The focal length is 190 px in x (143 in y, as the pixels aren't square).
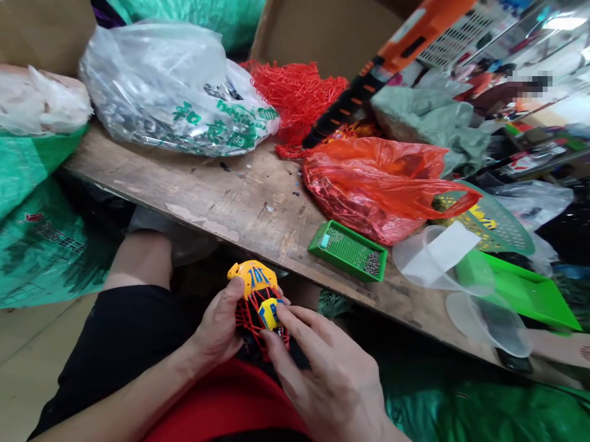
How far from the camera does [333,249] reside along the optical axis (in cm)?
36.8

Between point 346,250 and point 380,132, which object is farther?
point 380,132

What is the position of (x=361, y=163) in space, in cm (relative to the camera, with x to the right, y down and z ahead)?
(12.6, -15.0, 42.0)

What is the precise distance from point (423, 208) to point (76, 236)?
0.777 metres

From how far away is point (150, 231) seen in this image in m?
0.403

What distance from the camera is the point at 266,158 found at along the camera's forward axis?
17.16 inches

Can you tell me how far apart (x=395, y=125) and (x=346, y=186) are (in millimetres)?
277

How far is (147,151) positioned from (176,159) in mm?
50

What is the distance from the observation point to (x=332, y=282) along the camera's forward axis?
1.123 ft

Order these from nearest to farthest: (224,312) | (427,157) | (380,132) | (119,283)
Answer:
(224,312) → (119,283) → (427,157) → (380,132)

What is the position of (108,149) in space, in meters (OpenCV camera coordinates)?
(-0.294, -0.152, 0.258)

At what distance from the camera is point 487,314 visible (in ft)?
1.690

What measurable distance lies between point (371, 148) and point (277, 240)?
30.5cm

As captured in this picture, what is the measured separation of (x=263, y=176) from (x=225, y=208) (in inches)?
5.47

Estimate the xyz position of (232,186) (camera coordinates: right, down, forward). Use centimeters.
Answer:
(-11.6, -8.4, 34.5)

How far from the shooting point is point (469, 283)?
52.2cm

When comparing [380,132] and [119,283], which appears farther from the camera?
[380,132]

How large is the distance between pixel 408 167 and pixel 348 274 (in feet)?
1.343

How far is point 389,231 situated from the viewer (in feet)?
1.403

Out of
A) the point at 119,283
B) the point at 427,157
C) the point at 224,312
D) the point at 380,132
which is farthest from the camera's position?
the point at 380,132

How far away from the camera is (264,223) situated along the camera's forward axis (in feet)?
1.103

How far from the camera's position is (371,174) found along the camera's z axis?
0.389 metres

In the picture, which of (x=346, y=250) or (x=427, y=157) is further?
(x=427, y=157)
